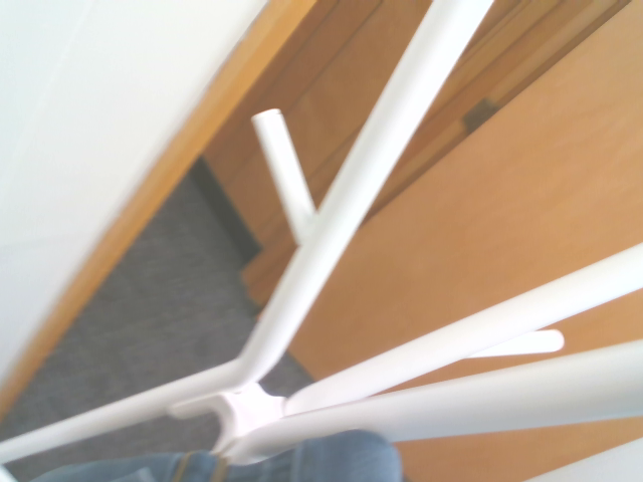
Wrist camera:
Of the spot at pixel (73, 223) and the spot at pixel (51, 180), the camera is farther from the spot at pixel (73, 223).
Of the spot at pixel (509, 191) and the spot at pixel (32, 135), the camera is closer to the spot at pixel (32, 135).
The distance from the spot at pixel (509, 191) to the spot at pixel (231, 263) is 97.2 centimeters.
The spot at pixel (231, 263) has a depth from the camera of 208.4 centimeters.
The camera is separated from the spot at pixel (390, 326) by 189.0 centimeters.
